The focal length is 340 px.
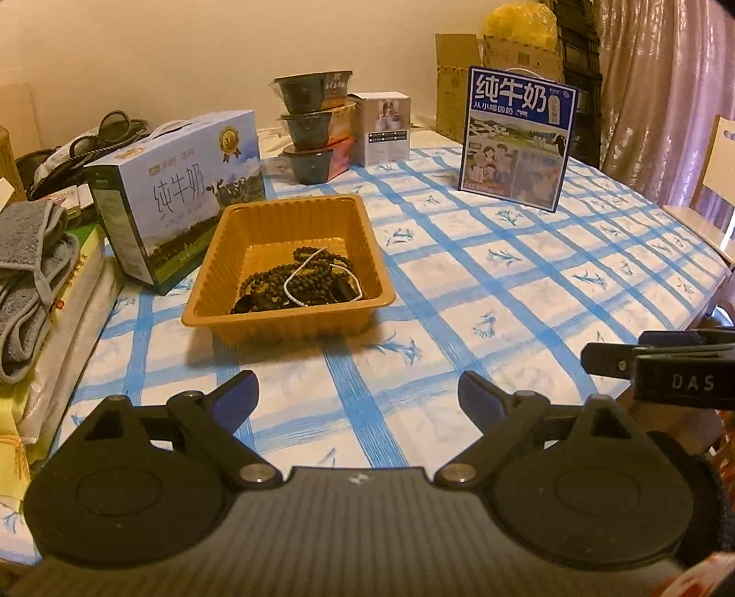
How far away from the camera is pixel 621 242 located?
542 mm

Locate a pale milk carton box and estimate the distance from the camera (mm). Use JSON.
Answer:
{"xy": [179, 188], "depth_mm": 417}

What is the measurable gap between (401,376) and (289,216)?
312mm

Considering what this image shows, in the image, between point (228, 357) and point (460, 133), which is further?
point (460, 133)

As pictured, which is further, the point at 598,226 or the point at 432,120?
the point at 432,120

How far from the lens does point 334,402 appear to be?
0.30 metres

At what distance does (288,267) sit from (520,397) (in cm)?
40.3

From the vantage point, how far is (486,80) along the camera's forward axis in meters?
0.55

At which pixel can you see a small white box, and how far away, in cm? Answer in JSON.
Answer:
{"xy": [386, 129], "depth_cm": 78.7}

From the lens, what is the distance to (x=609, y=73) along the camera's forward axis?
126.6 cm

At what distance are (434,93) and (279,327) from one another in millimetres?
1450

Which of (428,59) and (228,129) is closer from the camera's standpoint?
(228,129)

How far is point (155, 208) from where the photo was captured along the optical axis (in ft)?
1.27

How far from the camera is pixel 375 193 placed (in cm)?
68.6

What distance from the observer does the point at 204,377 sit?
32.3cm

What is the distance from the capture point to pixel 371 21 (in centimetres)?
106.7

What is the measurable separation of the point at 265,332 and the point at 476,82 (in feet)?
1.97

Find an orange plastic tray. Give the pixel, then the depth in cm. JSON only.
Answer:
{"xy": [294, 216], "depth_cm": 51.4}

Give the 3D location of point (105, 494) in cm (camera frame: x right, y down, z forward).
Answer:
(-4.7, 3.8, 4.2)

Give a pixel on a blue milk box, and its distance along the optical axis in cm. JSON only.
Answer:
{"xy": [517, 138], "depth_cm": 58.8}

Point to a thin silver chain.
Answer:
(286, 287)

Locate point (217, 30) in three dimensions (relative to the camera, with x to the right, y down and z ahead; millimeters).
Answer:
(-514, -957, 909)
